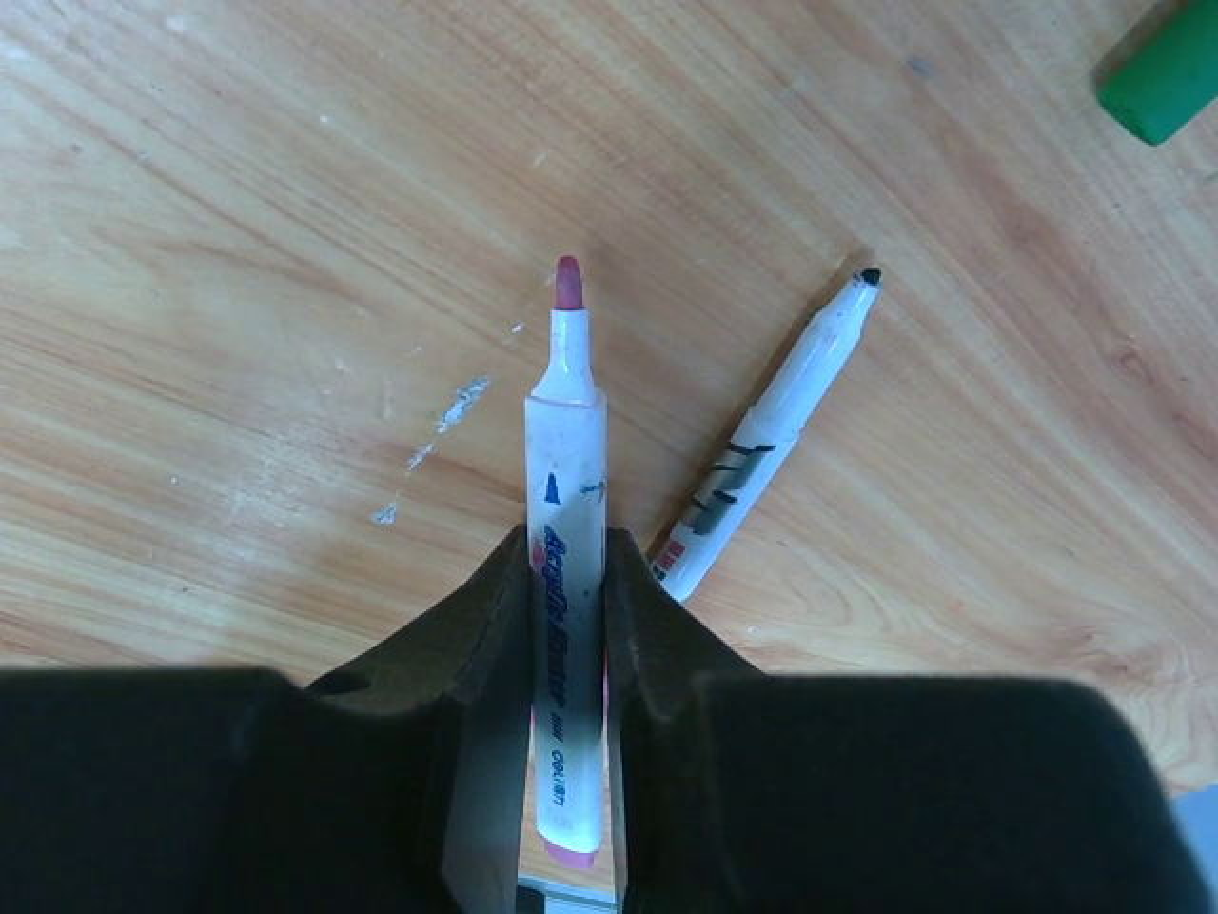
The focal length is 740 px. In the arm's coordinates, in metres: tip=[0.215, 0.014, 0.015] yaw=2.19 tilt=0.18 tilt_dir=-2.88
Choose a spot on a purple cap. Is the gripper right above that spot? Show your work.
Purple cap: at (577, 861)
Going straight down, the gripper lands at: (571, 549)
Offset right in the picture ≈ 0.000 m
Offset up in the picture ≈ -0.037 m
Picture right, in the arm's axes = (cos(yaw), sin(yaw)) = (cos(2.19), sin(2.19)) = (-0.580, 0.814)
Picture up, in the arm's axes = (-sin(yaw), cos(yaw)) = (-0.814, -0.580)
Move = offset right × picture right + offset up × picture up = 0.000 × (-0.580, 0.814) + (-0.037) × (-0.814, -0.580) = (0.030, 0.021) m
New position = tip + move = (0.215, 0.014) + (0.030, 0.021) = (0.245, 0.035) m
Distance to move = √(0.030² + 0.021²) = 0.037 m
Lined up (within 0.02 m)? 0.037 ≥ 0.02, so no
